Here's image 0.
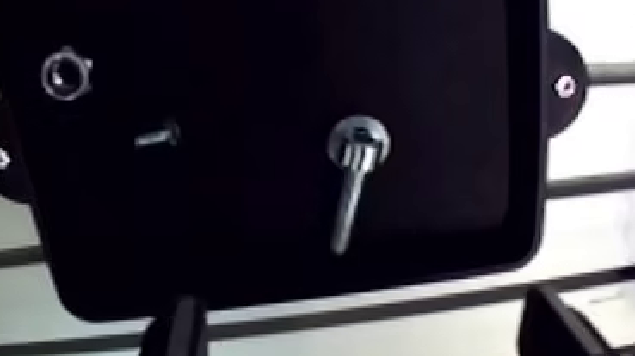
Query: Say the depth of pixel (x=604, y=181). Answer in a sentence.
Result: Relative to the camera, pixel (x=604, y=181) sits at a depth of 281 mm.
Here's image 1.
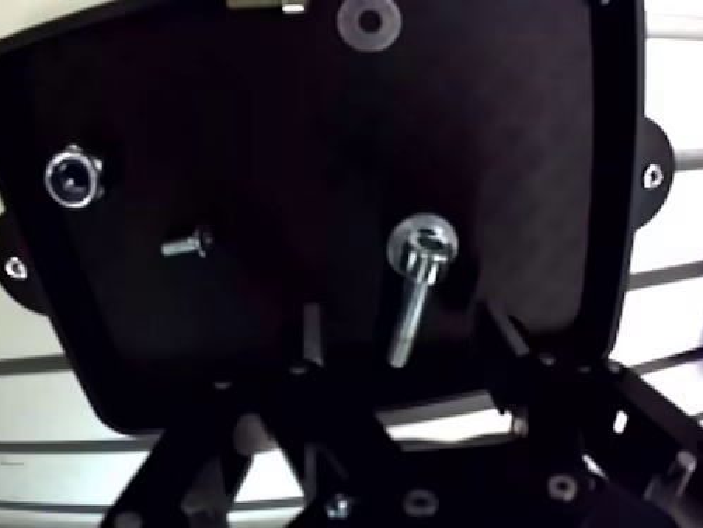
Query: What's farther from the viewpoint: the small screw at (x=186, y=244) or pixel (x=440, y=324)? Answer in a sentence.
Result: When the small screw at (x=186, y=244) and pixel (x=440, y=324) are compared by camera distance, the farther is pixel (x=440, y=324).
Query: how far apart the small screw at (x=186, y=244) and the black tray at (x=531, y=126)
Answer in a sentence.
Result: distance from the small screw at (x=186, y=244) to the black tray at (x=531, y=126) is roughly 113 mm
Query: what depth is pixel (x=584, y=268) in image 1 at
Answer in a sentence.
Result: Pixel (x=584, y=268) in image 1 lies at roughly 185 mm from the camera.
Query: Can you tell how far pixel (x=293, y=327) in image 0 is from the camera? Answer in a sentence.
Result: Pixel (x=293, y=327) in image 0 lies at roughly 291 mm from the camera.
